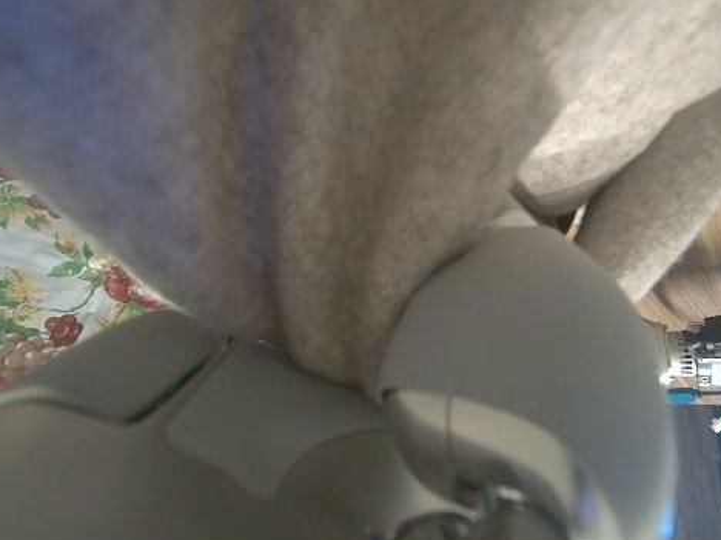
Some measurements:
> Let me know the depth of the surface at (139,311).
Roughly 0.574 m.
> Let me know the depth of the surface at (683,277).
Roughly 0.337 m.
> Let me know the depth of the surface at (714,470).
Roughly 1.292 m.
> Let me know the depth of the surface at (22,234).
Roughly 0.549 m.
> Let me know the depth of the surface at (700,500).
Roughly 1.251 m.
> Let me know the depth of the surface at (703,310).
Roughly 0.369 m.
